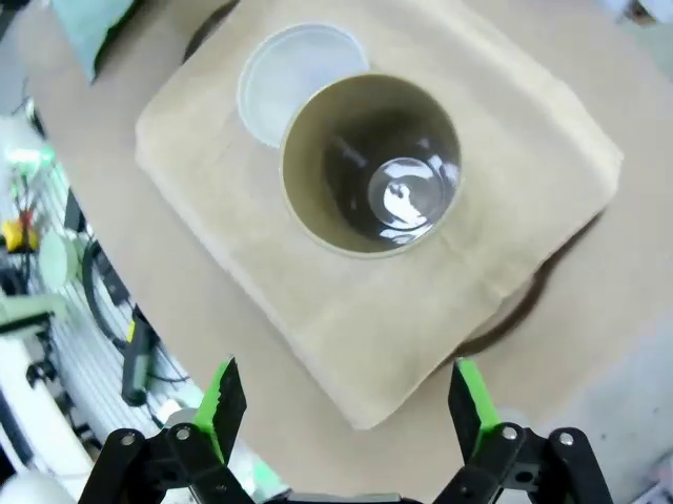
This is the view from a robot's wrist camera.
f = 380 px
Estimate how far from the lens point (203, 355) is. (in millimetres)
roughly 401mm
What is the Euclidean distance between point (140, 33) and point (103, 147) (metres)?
roughly 0.164m
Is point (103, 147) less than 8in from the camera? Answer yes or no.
no
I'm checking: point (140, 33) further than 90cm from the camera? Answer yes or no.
no
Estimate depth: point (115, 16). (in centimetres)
roughly 38.2cm
